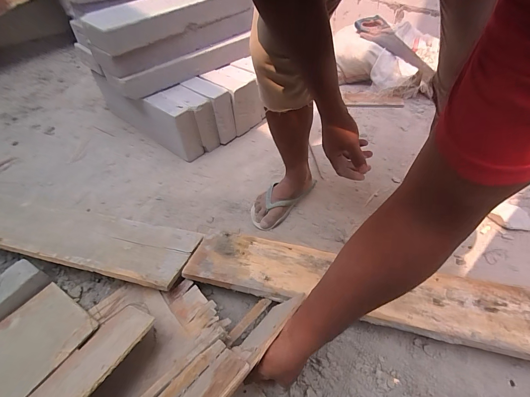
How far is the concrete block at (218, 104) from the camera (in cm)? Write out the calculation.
Opposite edges: (195, 76), (236, 136)
Physical span ≈ 28.6 cm
Apparent span = sqrt((236 - 195)^2 + (136 - 76)^2) = 73 px
Focal length ≈ 280 px
Depth = focal length * physical span / apparent span = 280 * 28.6 / 73 = 109.7 cm
